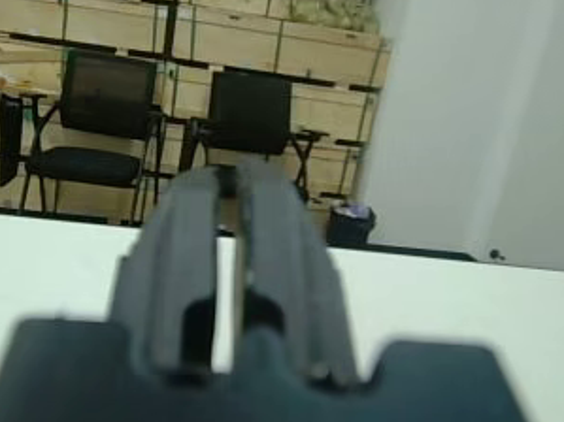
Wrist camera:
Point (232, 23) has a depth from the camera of 2.82 metres.
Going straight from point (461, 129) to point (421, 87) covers 0.29 metres.
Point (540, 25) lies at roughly 2.72 metres from the camera.
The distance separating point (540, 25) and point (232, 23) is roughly 1.43 metres.
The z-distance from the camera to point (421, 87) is 2.79 metres.
